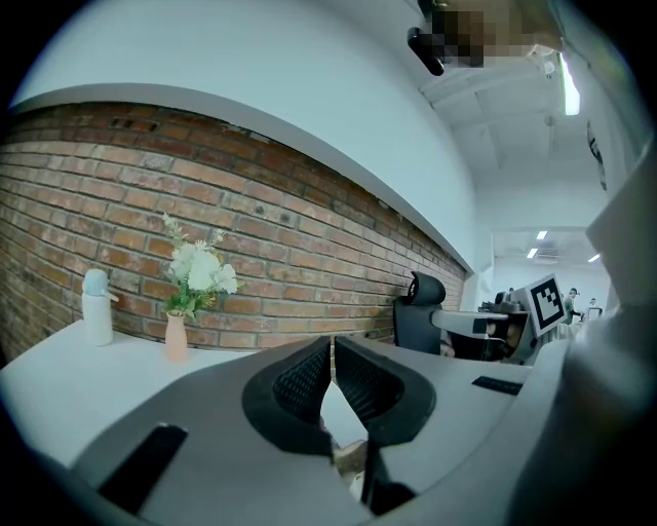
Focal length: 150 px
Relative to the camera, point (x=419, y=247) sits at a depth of 94.5 cm.
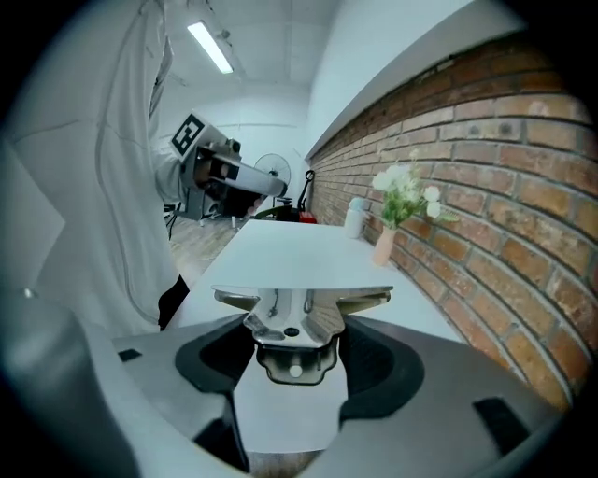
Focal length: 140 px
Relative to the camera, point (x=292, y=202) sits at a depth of 286.6 cm.
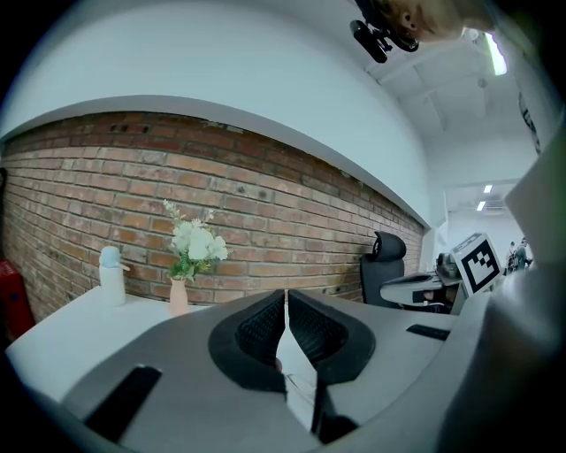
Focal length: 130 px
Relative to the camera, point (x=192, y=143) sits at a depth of 38.9 cm.
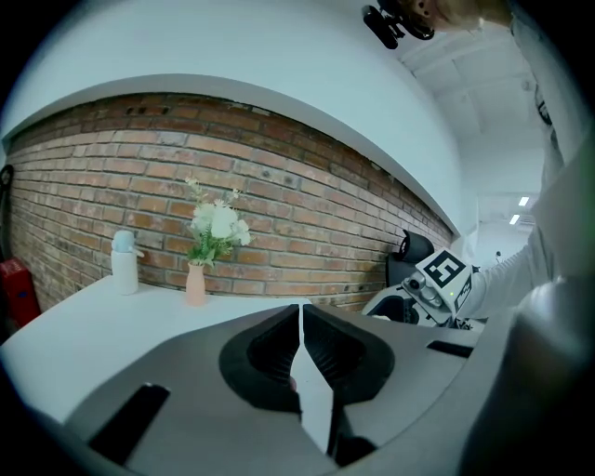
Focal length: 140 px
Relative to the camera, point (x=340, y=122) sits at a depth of 39.6 cm.
